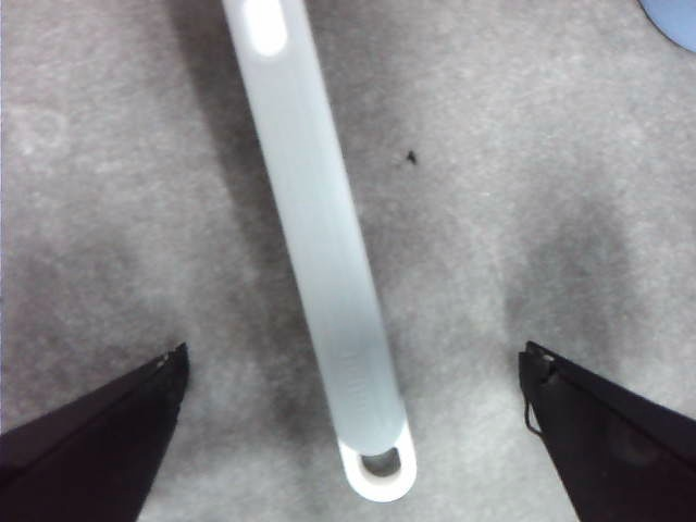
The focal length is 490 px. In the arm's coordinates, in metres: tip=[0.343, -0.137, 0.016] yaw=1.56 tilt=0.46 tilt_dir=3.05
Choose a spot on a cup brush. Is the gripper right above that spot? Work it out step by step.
Cup brush: pixel (317, 250)
Where the gripper would land: (356, 361)
Error right in the picture ≈ -0.010 m
Error up in the picture ≈ 0.028 m
Picture right, in the arm's axes = (cos(yaw), sin(yaw)) = (cos(1.56), sin(1.56)) = (0.011, 1.000)
Picture up, in the arm's axes = (-sin(yaw), cos(yaw)) = (-1.000, 0.011)
Move = error right × picture right + error up × picture up = -0.010 × (0.011, 1.000) + 0.028 × (-1.000, 0.011) = (-0.028, -0.010) m
Goal = tip + move = (0.343, -0.137) + (-0.028, -0.010) = (0.315, -0.147) m
Distance to move = √((-0.028)² + (-0.010)²) = 0.030 m
Lined up (within 0.02 m)? 0.030 ≥ 0.02, so no
